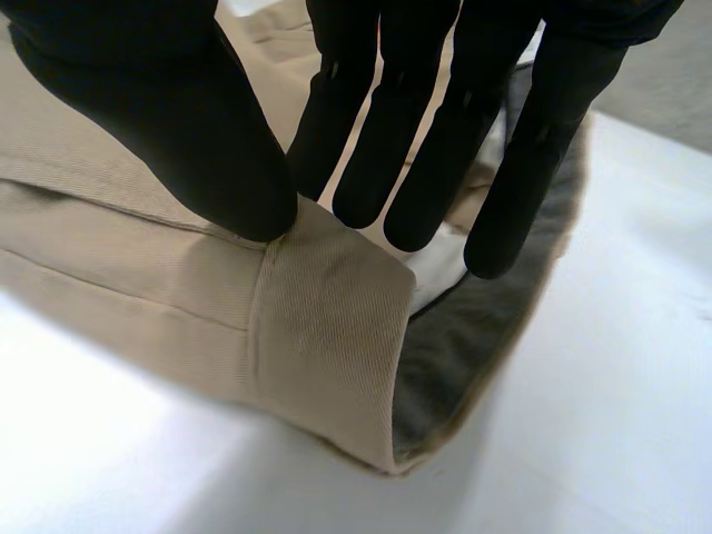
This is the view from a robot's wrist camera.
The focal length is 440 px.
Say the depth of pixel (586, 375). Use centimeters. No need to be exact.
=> 19
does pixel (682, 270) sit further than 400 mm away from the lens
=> No
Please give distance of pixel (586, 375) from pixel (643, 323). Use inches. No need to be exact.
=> 2
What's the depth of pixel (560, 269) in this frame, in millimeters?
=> 243
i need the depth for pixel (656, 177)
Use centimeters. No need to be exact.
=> 38
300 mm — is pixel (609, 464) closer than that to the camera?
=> Yes
